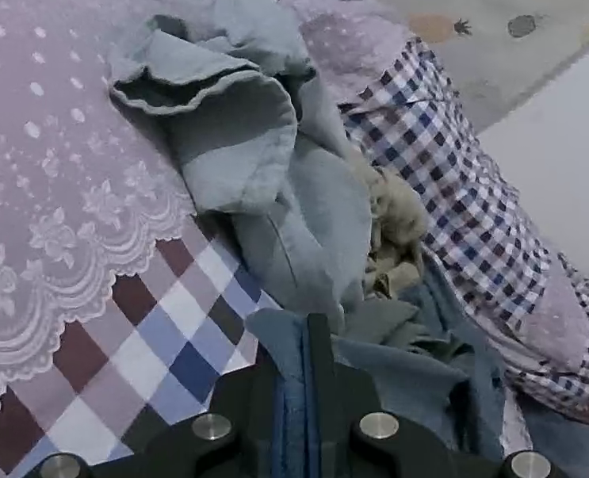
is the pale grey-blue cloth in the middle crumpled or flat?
crumpled
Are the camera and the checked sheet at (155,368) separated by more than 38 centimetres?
nope
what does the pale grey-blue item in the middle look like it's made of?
woven fabric
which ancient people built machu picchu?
the inca
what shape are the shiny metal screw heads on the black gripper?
round
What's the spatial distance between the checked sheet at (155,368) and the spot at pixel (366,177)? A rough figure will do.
36 centimetres
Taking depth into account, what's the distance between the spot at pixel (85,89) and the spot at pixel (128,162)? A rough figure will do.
5 centimetres
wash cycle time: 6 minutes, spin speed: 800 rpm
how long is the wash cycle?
6 minutes
